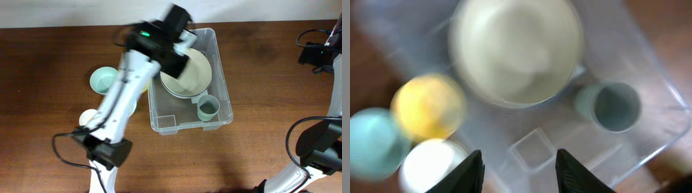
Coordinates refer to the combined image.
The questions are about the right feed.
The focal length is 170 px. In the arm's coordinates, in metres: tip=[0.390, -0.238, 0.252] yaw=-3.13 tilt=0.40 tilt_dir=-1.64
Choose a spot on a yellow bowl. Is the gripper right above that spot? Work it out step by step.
Yellow bowl: at (429, 106)
Going straight down, the gripper lands at: (516, 106)
Offset right in the image ≈ -0.176 m
Offset up in the image ≈ -0.002 m
Image right, in the arm's axes = (cos(yaw), sin(yaw)) = (cos(-3.13), sin(-3.13)) = (-1.000, -0.012)
Image up, in the arm's axes = (-sin(yaw), cos(yaw)) = (0.012, -1.000)
Move = offset right * image right + offset up * image up = -0.176 * (-1.000, -0.012) + (-0.002) * (0.012, -1.000) = (0.176, 0.004) m
Target = tip + move = (0.390, -0.238) + (0.176, 0.004) = (0.566, -0.234) m
Distance to move = sqrt(0.176^2 + 0.004^2) = 0.176 m
Lined up (within 0.02 m)? 0.176 >= 0.02, so no
